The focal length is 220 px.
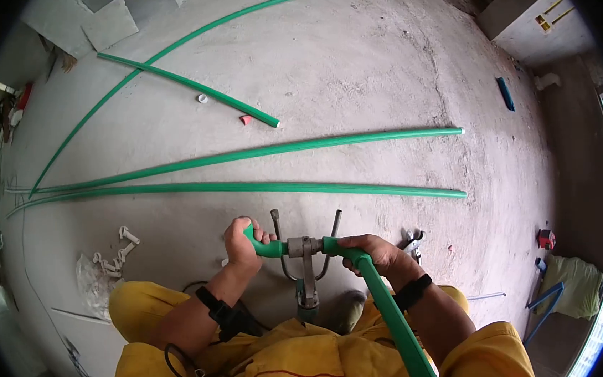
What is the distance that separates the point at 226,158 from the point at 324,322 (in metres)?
0.578

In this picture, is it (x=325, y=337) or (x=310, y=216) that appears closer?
(x=325, y=337)

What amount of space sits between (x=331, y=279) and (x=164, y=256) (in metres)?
0.558

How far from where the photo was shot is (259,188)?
2.092 feet

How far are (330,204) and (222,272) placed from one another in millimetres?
380

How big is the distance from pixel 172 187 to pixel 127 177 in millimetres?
231

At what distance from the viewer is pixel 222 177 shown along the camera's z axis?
0.630 m

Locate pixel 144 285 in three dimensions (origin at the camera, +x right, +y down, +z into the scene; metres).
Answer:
(-0.291, 0.175, 0.298)

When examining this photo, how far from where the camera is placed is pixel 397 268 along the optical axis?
0.343 metres

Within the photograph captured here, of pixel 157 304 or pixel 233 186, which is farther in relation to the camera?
pixel 233 186

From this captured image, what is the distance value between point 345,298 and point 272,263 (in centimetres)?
24.9

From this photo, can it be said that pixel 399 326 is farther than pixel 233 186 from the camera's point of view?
No

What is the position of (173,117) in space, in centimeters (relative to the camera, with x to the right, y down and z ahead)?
(-43.8, -25.2, 63.8)

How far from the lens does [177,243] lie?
61.6cm

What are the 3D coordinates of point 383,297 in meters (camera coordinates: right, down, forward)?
(0.113, 0.146, 0.257)

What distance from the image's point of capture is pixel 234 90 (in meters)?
0.650

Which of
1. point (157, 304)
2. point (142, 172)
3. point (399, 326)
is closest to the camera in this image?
point (399, 326)

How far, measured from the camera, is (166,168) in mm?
628

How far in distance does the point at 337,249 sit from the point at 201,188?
452 mm

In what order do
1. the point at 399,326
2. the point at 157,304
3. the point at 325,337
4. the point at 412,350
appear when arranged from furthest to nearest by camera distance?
the point at 157,304 > the point at 325,337 > the point at 399,326 > the point at 412,350

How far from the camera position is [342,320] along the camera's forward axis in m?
0.559

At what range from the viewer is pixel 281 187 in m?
0.643

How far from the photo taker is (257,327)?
56.1cm
